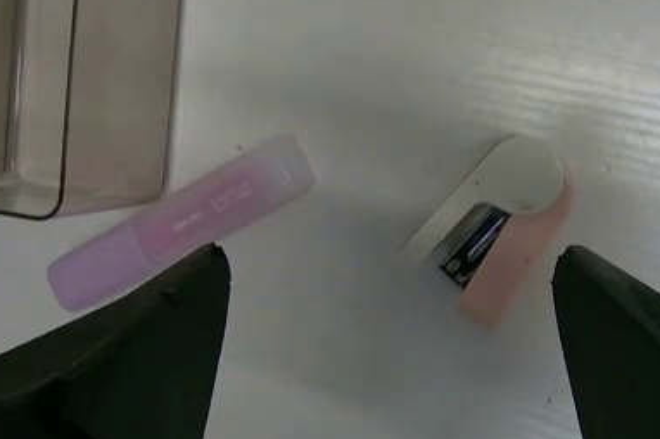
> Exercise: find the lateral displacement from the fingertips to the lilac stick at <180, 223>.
left: 8 cm
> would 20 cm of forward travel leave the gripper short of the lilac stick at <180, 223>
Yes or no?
no
